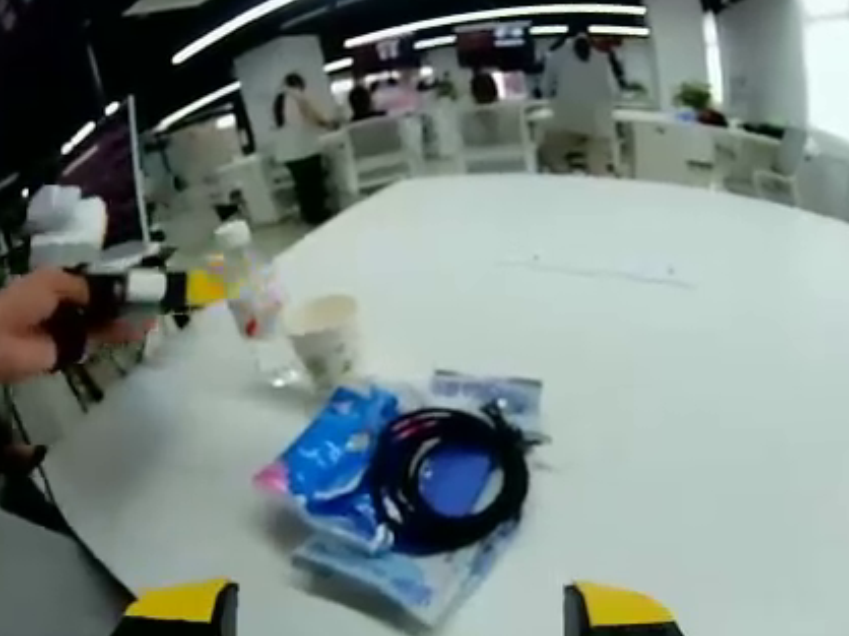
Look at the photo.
**Question:** Tell me how wide the paper cup is. Report lengths in centimetres.
**Answer:** 6.0

**Question:** What distance is the bottle from the camera at? Report lengths in centimetres.
**Answer:** 39.3

